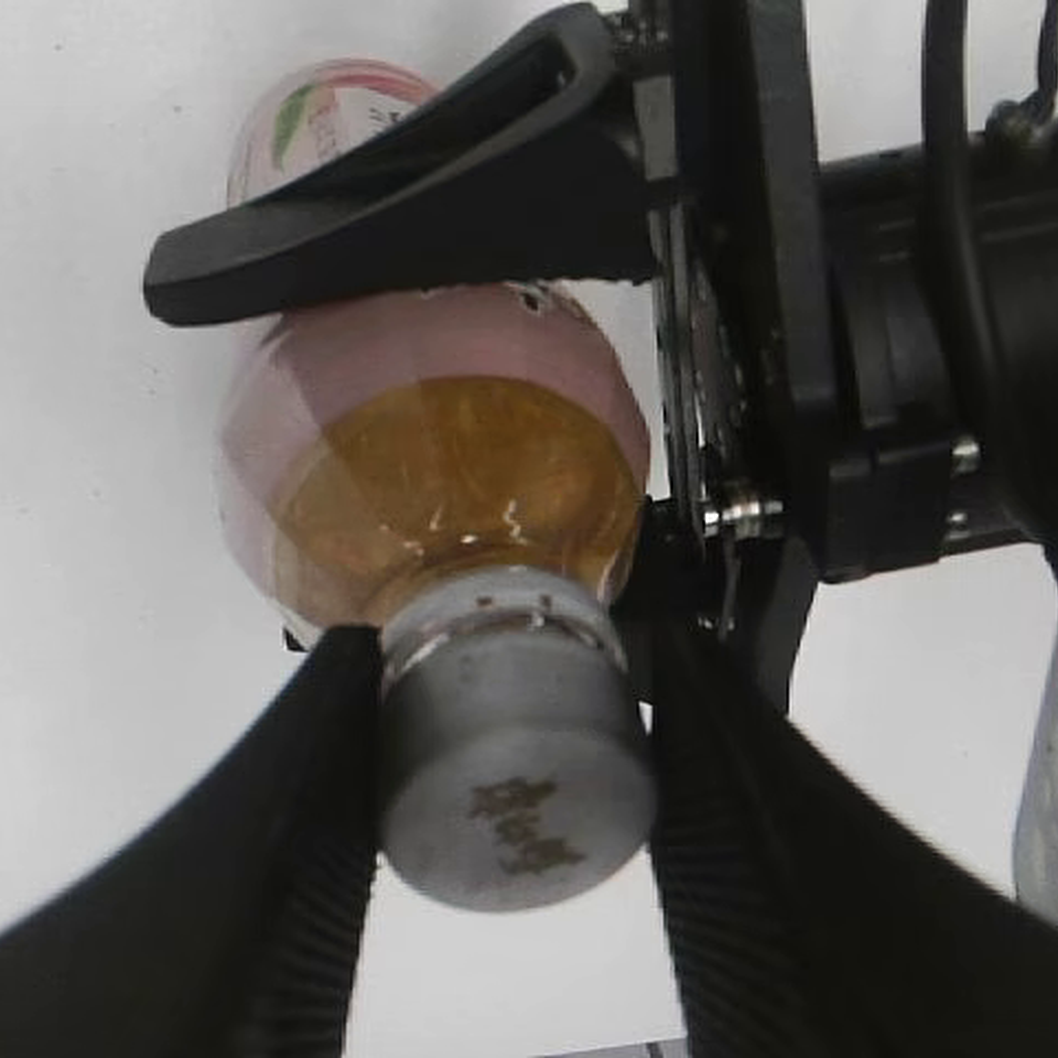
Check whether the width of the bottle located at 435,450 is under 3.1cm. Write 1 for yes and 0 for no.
0

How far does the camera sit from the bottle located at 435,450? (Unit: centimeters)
13.2

